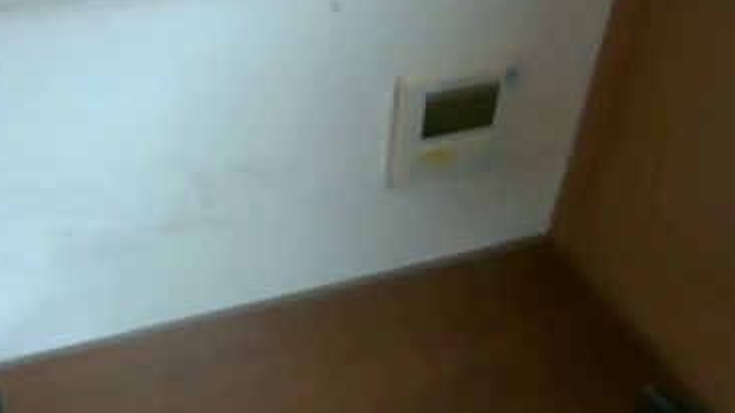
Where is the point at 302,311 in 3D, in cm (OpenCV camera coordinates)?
(-7.3, 11.5, 71.8)

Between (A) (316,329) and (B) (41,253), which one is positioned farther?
(A) (316,329)

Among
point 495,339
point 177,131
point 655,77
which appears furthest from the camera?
point 495,339

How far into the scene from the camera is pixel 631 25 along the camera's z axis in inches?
26.03

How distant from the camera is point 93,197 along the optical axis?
1.846ft

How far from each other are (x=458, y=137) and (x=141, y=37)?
33.0 centimetres

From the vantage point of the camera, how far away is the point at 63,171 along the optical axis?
1.756ft

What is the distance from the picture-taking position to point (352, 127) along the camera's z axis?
623 mm

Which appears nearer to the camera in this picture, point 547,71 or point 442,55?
point 442,55

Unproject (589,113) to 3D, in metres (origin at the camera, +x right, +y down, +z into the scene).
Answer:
(0.240, -0.103, 0.731)

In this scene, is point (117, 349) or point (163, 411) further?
point (117, 349)

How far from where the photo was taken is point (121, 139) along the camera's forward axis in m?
0.537

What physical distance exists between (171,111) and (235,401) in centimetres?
28.6

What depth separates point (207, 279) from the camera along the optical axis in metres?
0.676

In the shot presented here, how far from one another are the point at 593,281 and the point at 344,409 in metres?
0.342

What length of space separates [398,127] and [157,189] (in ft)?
0.774

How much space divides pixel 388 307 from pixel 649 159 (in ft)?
1.017

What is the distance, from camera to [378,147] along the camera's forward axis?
649 mm

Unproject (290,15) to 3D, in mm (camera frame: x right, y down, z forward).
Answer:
(-64, -158, 526)

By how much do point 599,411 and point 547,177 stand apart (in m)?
0.261

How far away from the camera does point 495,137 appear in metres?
0.696

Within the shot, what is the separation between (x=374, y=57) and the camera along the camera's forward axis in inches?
22.94

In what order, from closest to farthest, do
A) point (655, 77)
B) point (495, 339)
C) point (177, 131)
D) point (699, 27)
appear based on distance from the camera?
point (177, 131) → point (699, 27) → point (655, 77) → point (495, 339)
